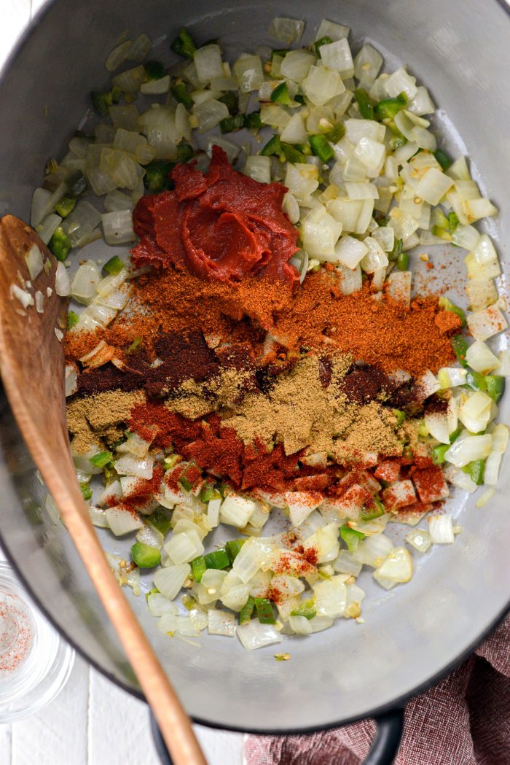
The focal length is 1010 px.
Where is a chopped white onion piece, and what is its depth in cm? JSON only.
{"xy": [468, 449], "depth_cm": 41.6}
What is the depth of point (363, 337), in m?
0.409
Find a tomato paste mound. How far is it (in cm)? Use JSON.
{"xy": [217, 225], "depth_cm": 40.6}
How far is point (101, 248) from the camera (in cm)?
42.2
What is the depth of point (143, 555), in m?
0.419
